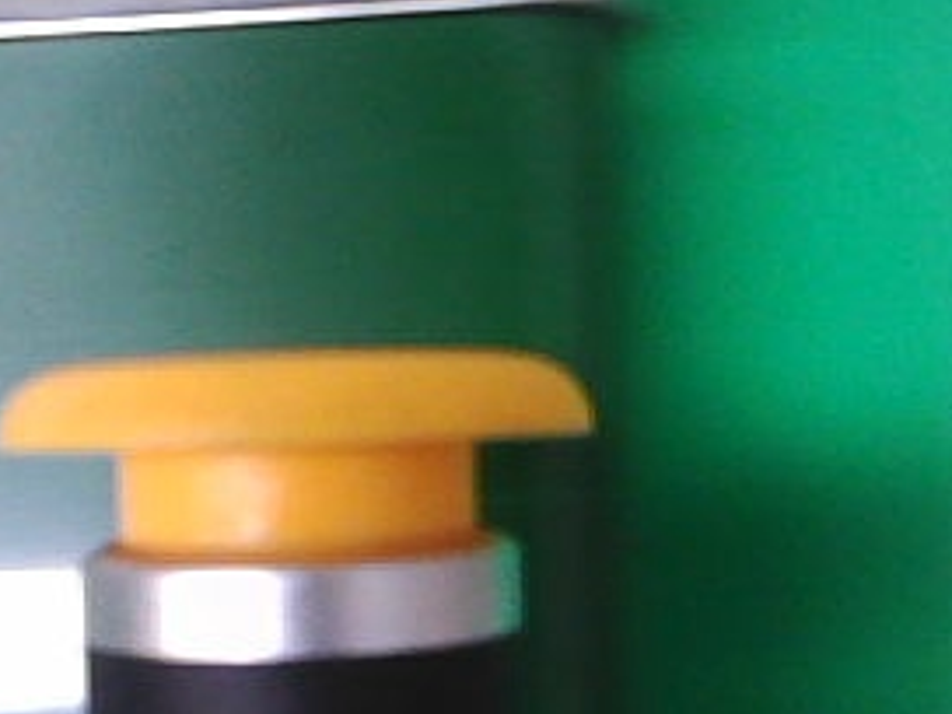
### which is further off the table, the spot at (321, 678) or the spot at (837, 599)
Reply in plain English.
It's the spot at (321, 678).

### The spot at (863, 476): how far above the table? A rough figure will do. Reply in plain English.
Its height is 0 millimetres.

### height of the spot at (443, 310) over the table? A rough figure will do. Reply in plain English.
Its height is 60 millimetres.

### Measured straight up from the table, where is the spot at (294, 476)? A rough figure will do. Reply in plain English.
Its height is 142 millimetres.

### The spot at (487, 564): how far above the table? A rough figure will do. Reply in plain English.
Its height is 139 millimetres.

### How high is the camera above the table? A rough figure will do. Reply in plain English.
It's 244 millimetres up.

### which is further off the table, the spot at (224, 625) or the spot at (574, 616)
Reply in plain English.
It's the spot at (224, 625).

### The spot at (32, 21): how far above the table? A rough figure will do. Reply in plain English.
It's 60 millimetres up.

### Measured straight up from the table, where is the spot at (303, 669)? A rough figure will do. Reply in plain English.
Its height is 145 millimetres.

